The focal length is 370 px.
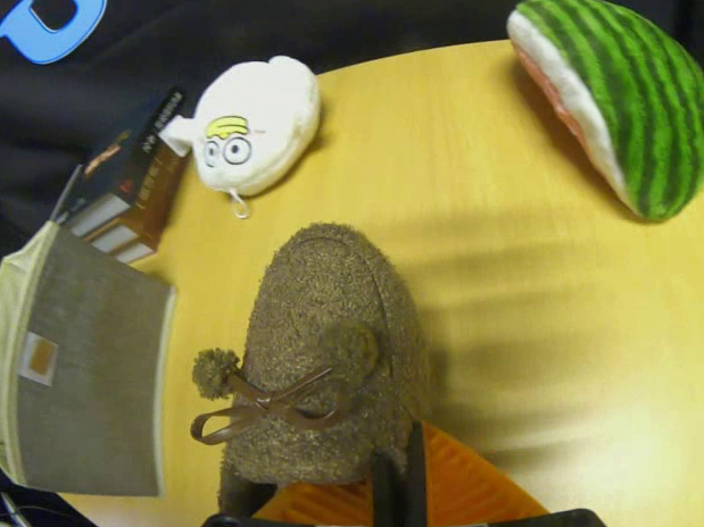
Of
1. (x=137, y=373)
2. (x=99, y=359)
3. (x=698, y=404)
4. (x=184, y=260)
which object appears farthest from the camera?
(x=184, y=260)

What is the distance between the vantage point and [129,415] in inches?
11.37

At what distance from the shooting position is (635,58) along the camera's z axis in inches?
6.52

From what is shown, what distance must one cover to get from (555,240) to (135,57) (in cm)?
78.1

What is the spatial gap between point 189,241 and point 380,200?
24.9cm

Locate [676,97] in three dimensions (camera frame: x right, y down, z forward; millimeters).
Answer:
(216, -141, 159)

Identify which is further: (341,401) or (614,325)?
(614,325)

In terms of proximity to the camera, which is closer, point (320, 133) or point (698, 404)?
point (698, 404)

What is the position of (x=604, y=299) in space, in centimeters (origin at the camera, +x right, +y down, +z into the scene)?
(17.7, 2.8, 21.9)

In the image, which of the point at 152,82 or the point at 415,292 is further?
the point at 152,82

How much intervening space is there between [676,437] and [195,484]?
41.8 centimetres

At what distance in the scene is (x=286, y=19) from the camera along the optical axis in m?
0.49

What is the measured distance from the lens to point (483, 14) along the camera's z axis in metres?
0.47

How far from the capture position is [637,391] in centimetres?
17.9

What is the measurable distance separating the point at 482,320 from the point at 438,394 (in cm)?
6.8

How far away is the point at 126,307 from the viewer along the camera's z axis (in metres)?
0.33

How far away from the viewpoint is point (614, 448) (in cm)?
16.7

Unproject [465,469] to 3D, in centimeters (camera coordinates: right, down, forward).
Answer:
(3.2, 7.2, 9.3)

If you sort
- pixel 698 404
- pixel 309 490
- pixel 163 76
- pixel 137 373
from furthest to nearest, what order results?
pixel 163 76 → pixel 137 373 → pixel 698 404 → pixel 309 490

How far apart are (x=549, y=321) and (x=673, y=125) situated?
0.19 meters

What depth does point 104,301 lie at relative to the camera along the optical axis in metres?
0.30

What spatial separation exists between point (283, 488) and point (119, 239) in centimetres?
44.0

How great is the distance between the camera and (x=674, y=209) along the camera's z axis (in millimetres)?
201
